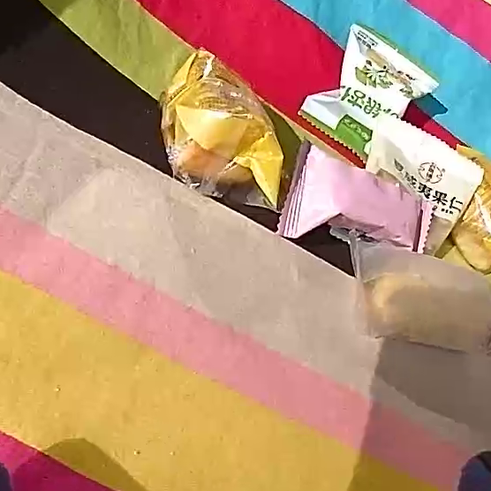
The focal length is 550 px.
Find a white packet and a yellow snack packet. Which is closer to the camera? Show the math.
White packet: at (404, 152), depth ≈ 26.5 cm
Yellow snack packet: at (218, 132), depth ≈ 19.6 cm
Compare the depths: 19.6 < 26.5
Answer: yellow snack packet
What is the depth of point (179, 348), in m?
0.162
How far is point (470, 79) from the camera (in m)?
0.309
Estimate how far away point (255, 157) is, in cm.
20.5
